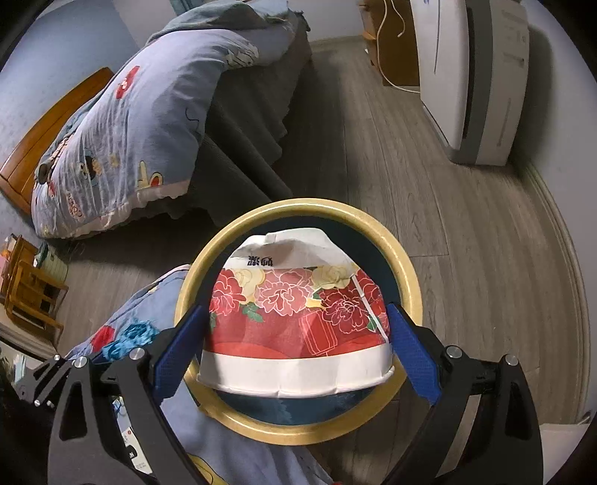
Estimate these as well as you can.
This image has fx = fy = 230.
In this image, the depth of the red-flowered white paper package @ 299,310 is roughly 10 cm.
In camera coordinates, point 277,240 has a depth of 11 cm.
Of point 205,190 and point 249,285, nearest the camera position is point 249,285.
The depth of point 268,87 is 52 cm.
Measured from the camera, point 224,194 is 43 cm away.
